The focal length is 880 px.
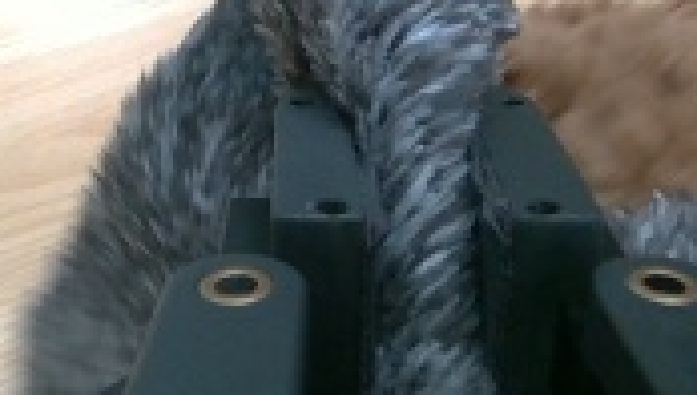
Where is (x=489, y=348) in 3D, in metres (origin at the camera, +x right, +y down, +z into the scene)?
(0.014, 0.015, 0.089)

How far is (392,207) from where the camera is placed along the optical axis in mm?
97

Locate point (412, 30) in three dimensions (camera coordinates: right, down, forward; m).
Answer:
(0.008, -0.020, 0.103)

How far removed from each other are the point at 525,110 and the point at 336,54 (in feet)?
0.080

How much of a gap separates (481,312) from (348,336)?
0.048 feet

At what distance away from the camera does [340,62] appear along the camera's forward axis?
106 millimetres

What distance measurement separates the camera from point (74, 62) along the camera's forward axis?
0.888ft

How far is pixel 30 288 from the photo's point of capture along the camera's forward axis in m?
0.226

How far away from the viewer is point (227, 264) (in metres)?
0.080

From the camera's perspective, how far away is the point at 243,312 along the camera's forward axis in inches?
2.89

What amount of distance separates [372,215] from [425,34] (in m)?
0.023

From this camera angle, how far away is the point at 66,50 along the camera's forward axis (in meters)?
0.273

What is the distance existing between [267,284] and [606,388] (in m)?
0.030

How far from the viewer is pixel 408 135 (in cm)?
10.0

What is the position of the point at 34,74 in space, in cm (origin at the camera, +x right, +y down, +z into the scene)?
(-9.6, -3.8, 26.6)

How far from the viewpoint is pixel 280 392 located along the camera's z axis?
0.064 metres

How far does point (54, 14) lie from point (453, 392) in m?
0.234

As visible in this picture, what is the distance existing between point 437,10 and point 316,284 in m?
0.038
